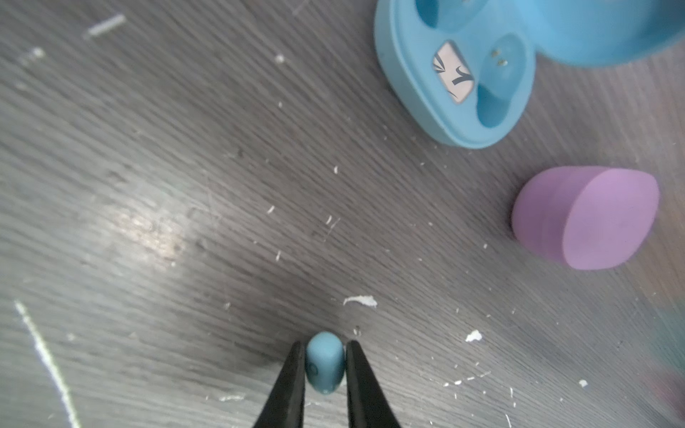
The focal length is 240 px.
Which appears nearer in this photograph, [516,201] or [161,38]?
[161,38]

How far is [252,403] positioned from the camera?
0.098 metres

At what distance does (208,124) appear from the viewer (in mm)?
70

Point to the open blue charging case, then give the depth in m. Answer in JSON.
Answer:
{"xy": [456, 74], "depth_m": 0.072}

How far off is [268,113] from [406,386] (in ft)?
0.443

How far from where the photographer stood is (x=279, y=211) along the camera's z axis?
8.2 centimetres

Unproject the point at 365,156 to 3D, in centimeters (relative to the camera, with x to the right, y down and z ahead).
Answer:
(1.3, -2.0, 8.6)

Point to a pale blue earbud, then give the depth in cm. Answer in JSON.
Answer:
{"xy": [324, 365], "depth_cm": 8.5}

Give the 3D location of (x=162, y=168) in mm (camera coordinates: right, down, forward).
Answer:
(-48, -13, 69)

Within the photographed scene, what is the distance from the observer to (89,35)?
0.191 ft

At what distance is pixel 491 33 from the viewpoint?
71 millimetres

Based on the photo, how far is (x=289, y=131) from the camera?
77mm

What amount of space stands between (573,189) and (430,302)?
71 millimetres

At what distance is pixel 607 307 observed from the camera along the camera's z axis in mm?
162

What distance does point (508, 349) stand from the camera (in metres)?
0.141

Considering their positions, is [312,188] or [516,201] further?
[516,201]

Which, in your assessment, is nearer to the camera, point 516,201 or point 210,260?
point 210,260

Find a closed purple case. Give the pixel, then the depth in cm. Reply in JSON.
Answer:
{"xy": [585, 218], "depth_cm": 9.5}

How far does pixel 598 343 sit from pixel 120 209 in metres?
0.288

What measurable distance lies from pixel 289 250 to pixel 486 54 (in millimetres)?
86
